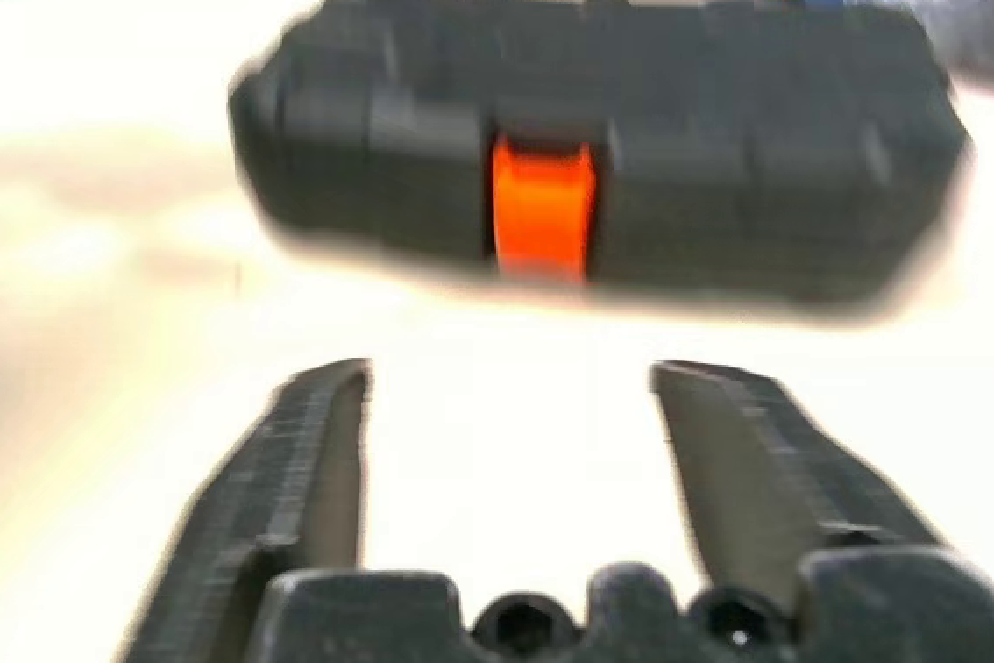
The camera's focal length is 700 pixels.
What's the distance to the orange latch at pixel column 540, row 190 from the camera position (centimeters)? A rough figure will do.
20
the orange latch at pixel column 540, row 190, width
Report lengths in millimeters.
28
